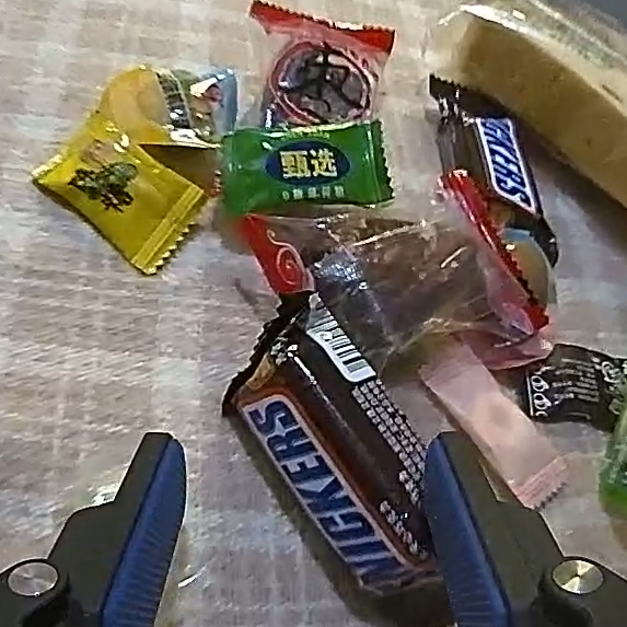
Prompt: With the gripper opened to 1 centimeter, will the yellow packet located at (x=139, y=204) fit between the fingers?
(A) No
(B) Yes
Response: A

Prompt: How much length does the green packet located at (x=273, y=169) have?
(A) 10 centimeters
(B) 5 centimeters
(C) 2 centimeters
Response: B

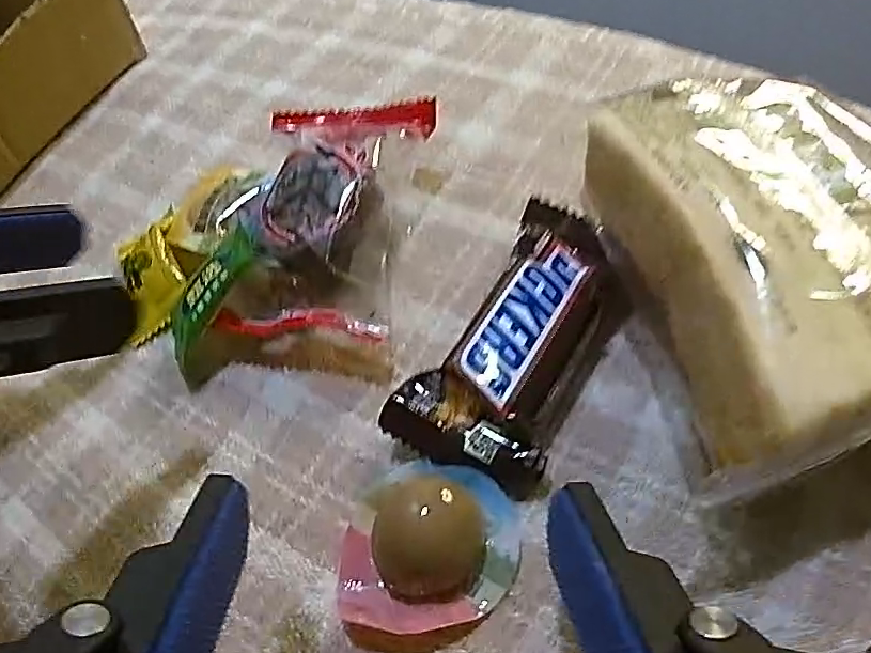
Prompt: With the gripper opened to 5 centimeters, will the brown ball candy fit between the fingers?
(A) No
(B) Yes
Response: B

